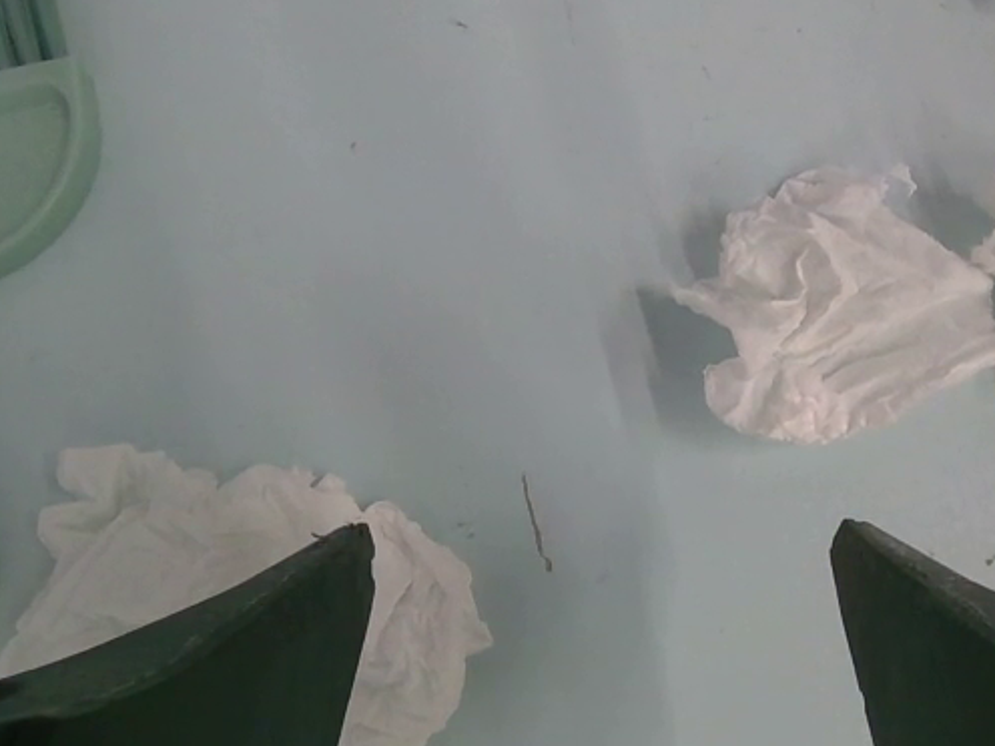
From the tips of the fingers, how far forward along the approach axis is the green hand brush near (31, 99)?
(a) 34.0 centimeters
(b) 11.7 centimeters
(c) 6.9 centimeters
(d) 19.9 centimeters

(b) 11.7 centimeters

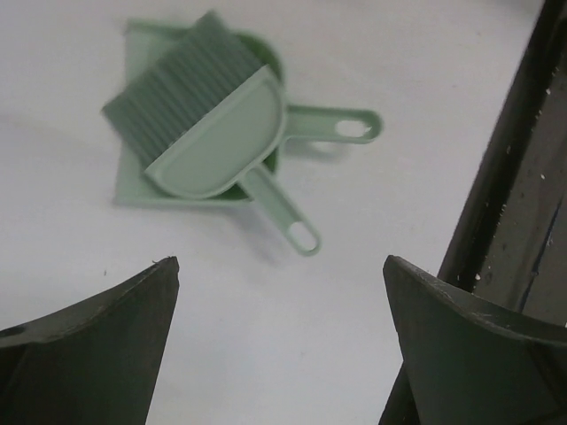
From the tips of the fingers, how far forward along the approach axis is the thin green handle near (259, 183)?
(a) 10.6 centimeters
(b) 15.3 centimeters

(a) 10.6 centimeters

